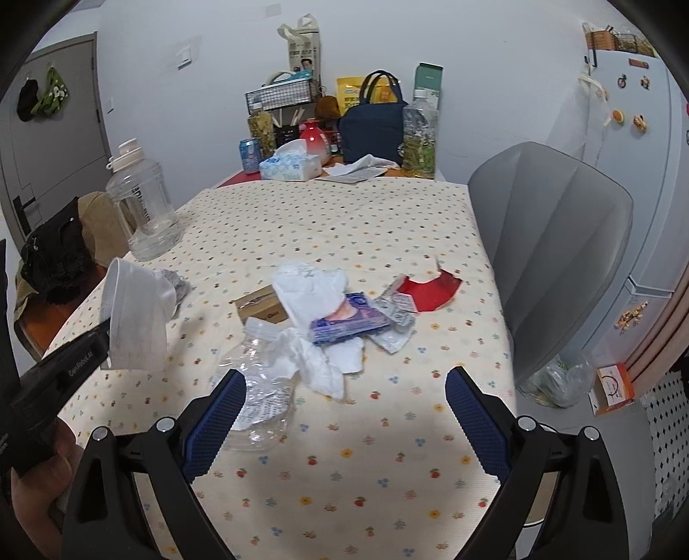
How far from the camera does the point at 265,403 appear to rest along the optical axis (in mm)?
189

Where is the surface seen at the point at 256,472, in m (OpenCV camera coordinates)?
(-0.066, 0.132, 0.157)

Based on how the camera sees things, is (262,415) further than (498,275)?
No

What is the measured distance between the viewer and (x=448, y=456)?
159mm

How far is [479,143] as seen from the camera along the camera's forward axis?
82.4cm

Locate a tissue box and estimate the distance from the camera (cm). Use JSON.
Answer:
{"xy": [291, 166], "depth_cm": 57.2}

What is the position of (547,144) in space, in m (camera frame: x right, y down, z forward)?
(0.847, -0.630, 0.721)

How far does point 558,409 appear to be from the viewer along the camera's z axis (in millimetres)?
768

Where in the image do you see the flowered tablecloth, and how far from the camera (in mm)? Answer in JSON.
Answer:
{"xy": [345, 474], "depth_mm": 157}

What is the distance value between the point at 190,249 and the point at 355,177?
0.410 metres

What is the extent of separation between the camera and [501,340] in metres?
0.235

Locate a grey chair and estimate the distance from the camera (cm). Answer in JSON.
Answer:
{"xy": [556, 241], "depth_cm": 44.6}

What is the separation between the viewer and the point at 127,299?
158mm

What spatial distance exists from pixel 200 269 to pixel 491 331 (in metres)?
0.391

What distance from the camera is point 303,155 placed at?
1.901ft

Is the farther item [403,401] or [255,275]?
[255,275]

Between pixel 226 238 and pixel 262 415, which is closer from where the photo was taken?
pixel 262 415

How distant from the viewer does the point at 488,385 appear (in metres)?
0.199

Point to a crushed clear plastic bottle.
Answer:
(259,387)

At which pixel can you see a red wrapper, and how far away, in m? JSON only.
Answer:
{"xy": [431, 293], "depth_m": 0.287}

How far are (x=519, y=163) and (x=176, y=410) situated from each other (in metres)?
0.821

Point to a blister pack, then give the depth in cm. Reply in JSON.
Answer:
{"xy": [394, 312], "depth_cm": 23.0}

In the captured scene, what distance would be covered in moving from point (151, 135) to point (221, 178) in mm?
567
